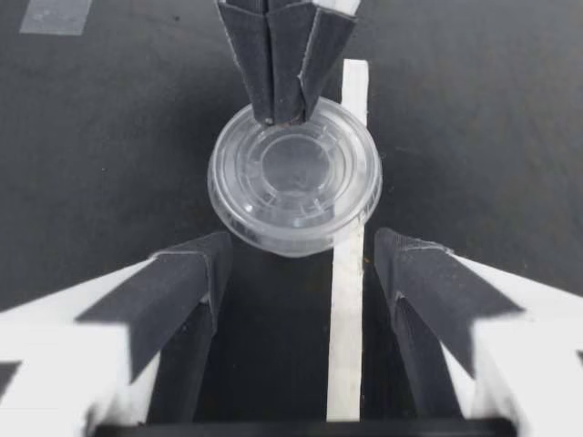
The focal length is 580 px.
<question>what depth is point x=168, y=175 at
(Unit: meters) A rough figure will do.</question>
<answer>0.19</answer>
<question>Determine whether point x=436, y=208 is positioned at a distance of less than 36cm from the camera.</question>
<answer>yes</answer>
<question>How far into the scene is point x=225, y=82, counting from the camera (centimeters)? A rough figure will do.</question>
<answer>20</answer>
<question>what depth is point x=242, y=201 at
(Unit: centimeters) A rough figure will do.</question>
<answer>15</answer>
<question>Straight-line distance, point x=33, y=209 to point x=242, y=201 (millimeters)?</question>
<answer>76</answer>
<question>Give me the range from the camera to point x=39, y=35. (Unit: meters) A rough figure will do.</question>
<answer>0.21</answer>
